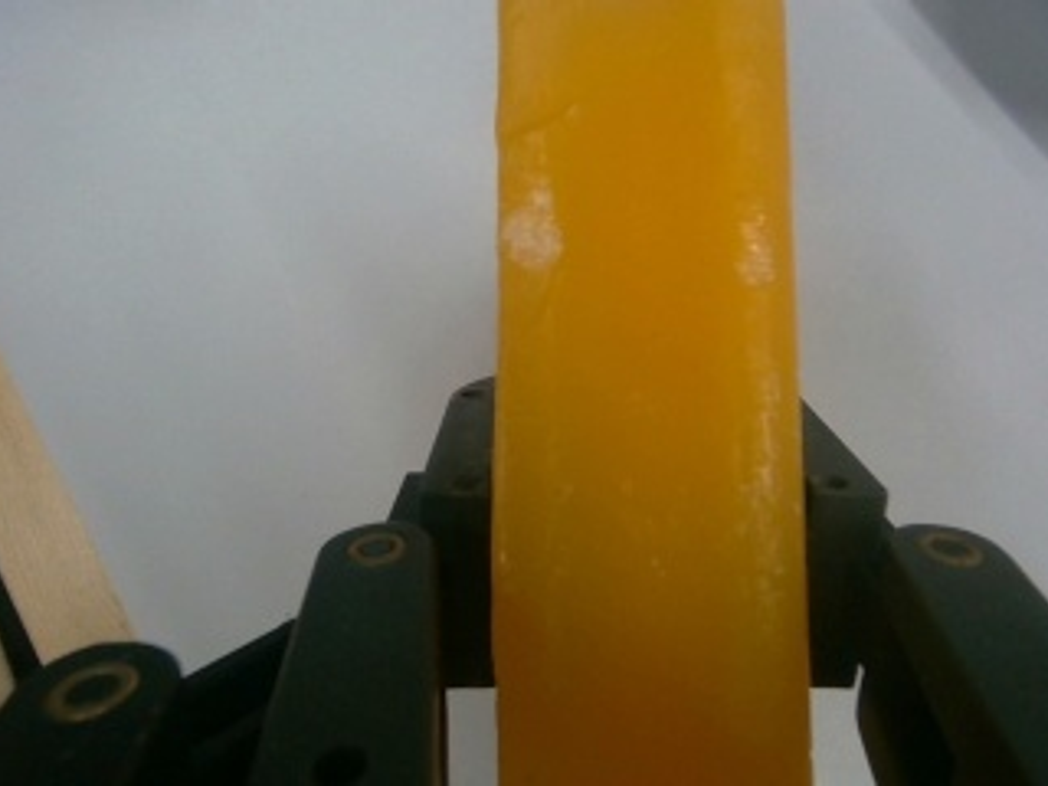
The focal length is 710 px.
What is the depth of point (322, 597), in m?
0.07
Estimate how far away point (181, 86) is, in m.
0.19
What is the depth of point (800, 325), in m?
0.17
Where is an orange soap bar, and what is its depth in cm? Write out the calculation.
Pixel: (650, 522)
Edge pixels: (499, 393), (797, 393)
Apparent size = 797 - 499 = 298 px
Actual size ≈ 3.1 cm
Depth = focal length × actual size / apparent size = 710 × 3.1 / 298 = 7.4 cm
